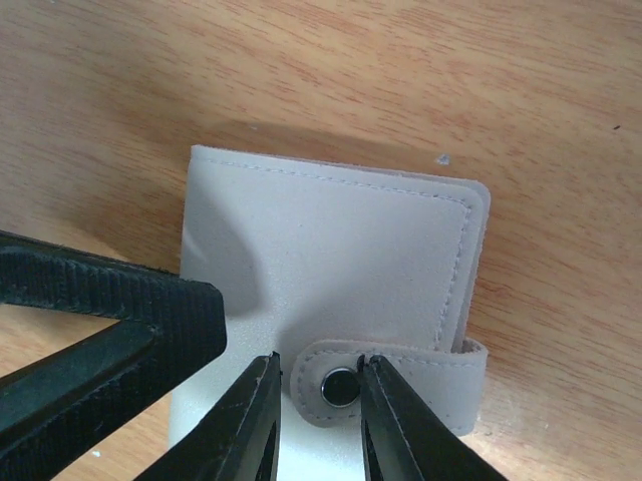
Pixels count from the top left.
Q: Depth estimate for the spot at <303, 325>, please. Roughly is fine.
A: 10 cm
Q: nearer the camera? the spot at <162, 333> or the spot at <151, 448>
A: the spot at <162, 333>
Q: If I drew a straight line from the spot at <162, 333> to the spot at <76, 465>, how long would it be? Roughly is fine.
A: 11 cm
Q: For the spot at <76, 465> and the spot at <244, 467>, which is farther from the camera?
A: the spot at <76, 465>
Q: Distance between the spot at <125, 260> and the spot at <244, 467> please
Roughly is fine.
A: 9 cm
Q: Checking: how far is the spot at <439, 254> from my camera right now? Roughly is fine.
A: 9 cm
